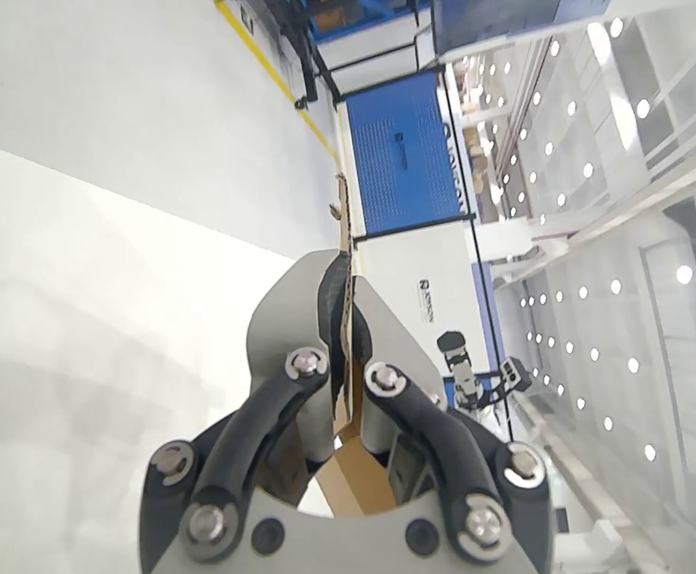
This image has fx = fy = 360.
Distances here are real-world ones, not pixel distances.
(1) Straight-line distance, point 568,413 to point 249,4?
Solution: 7.12 metres
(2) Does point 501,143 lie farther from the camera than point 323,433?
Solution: Yes
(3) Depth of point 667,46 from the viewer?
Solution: 2.91 metres
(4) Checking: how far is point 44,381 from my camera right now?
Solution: 0.19 metres
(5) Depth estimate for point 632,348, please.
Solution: 4.42 metres
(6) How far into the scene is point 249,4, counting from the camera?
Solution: 2.07 metres
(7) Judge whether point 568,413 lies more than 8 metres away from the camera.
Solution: No
